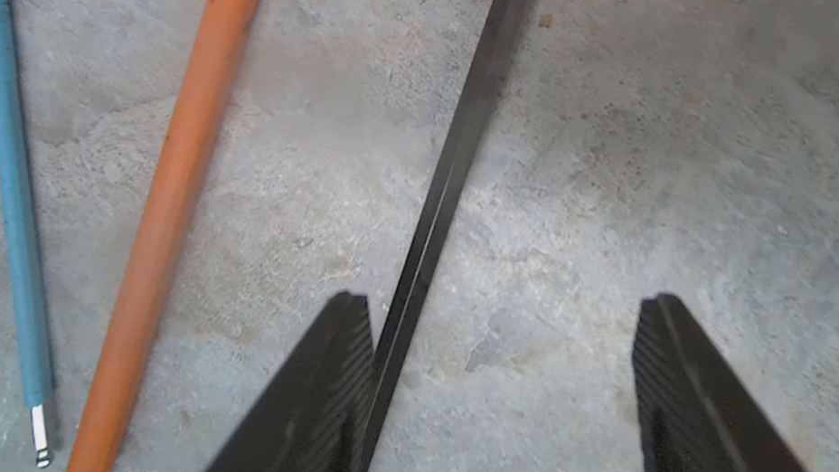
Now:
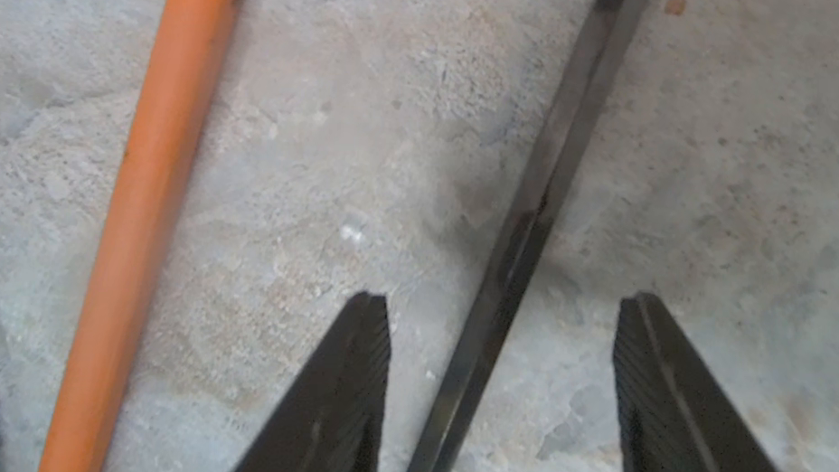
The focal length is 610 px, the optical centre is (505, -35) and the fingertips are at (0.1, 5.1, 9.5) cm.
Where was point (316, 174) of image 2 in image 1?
[302, 154]
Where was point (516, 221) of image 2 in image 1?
[438, 185]
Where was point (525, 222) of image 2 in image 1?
[448, 181]
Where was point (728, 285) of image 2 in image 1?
[596, 223]
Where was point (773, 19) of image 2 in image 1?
[611, 28]
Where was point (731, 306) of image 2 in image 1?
[599, 239]
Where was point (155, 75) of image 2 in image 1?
[188, 85]
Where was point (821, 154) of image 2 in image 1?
[652, 122]
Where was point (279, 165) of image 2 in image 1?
[275, 148]
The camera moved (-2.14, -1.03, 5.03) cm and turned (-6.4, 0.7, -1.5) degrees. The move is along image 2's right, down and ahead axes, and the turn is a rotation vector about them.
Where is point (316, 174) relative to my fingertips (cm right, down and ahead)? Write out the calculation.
In image 1: (302, 154)
Lens distortion: small
Corrected for the turn = (302, 154) rotated by (6.4, -0.7, 1.5) degrees = (295, 77)
Disparity in y = 77 - 174 = -97 px
Pixels from centre = 77 - (-35) = 112 px
Depth = (focal length * move down - pixels from centre * move ahead) / disparity = (610 * (-1.03) - 112 * 5.03) / (-97) = (-628.3 - 563.36) / (-97) = -1191.66 / (-97) = 12.3 cm
Right of the camera ~ -3.8 cm
Down from the camera ~ 3.9 cm
Offset = (right, down, depth) - fingertips = (-3.8, 3.9, 12.3) - (0.1, 5.1, 9.5) = (-3.9, -1.2, 2.8) cm
If I closed now, would that point be between the fingertips? no
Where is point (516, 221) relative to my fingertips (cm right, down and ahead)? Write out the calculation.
In image 1: (438, 185)
Lens distortion: small
Corrected for the turn = (438, 185) rotated by (6.4, -0.7, 1.5) degrees = (428, 109)
Disparity in y = 109 - 221 = -112 px
Pixels from centre = 109 - (-35) = 144 px
Depth = (focal length * move down - pixels from centre * move ahead) / disparity = (610 * (-1.03) - 144 * 5.03) / (-112) = (-628.3 - 724.32) / (-112) = -1352.62 / (-112) = 12.1 cm
Right of the camera ~ 0.2 cm
Down from the camera ~ 4.7 cm
Offset = (right, down, depth) - fingertips = (0.2, 4.7, 12.1) - (0.1, 5.1, 9.5) = (0.1, -0.4, 2.6) cm
If I closed now, would that point be between the fingertips? no
